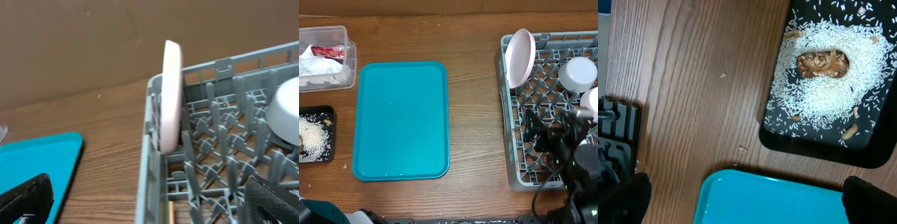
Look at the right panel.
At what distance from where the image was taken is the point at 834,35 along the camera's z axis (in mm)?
266

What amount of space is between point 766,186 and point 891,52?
26.9cm

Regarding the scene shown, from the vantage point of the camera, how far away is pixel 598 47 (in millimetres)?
977

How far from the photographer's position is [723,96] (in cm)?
29.6

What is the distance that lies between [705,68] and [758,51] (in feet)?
0.256

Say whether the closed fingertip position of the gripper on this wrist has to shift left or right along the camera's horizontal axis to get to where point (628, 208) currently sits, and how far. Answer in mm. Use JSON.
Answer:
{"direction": "left", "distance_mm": 46}

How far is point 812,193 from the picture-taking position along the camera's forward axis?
33.6 cm

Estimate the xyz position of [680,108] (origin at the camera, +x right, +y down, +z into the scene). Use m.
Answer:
(-0.100, -0.005, 0.303)

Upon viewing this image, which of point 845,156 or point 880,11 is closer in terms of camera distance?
point 880,11

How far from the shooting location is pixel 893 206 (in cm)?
6.5

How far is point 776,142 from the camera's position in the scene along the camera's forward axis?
0.999 feet

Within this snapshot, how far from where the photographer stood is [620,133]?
11.62 inches

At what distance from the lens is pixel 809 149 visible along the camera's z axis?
0.304 m

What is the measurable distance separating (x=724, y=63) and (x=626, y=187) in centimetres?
22.8

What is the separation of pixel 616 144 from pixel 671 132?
0.078 m

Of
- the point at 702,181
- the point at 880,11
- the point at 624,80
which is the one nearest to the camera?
the point at 880,11

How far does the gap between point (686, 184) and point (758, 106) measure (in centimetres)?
18.1

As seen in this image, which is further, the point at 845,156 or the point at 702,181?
the point at 702,181

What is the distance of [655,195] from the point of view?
346 mm

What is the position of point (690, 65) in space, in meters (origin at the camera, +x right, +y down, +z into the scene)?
(-0.080, -0.066, 0.285)

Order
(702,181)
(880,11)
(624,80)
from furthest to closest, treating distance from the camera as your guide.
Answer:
(702,181), (624,80), (880,11)

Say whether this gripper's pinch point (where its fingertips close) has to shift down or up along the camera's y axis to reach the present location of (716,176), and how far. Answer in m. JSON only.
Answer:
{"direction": "down", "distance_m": 0.072}

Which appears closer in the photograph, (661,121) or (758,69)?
(758,69)

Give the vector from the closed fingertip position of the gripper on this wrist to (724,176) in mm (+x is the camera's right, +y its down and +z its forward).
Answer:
(-37, 73, 236)

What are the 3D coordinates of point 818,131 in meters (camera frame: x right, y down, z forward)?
(0.107, 0.030, 0.305)

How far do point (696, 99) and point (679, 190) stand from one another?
0.538 ft

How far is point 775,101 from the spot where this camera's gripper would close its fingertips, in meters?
0.209
